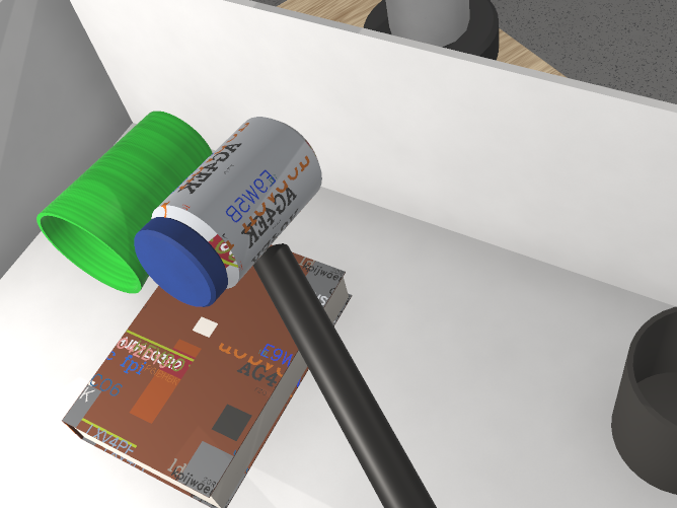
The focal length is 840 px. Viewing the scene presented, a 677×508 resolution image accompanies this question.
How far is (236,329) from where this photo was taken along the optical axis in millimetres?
552

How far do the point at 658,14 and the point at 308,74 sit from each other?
140.3 centimetres

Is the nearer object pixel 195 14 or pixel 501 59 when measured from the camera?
pixel 195 14

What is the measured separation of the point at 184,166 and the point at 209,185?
15.3 centimetres

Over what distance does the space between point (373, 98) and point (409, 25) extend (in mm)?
151

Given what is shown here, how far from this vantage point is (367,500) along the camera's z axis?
504 mm

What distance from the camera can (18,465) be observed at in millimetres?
554

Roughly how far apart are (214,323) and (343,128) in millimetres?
158

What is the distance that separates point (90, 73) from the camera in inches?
26.15

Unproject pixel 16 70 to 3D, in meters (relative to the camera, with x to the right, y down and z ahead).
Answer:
(-0.230, -0.131, 0.600)

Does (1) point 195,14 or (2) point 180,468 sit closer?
(2) point 180,468

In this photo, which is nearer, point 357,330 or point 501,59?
point 357,330

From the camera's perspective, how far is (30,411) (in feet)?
1.893

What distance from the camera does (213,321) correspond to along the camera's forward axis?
21.96 inches

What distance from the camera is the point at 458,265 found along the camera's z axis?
0.589 meters

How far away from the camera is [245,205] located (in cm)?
46.0

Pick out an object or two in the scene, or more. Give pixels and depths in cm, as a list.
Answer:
- cup (123, 199): 57.1 cm
- book (201, 384): 53.2 cm
- jar (229, 211): 45.4 cm

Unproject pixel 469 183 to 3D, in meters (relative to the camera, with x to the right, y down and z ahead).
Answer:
(0.086, -0.046, 0.551)
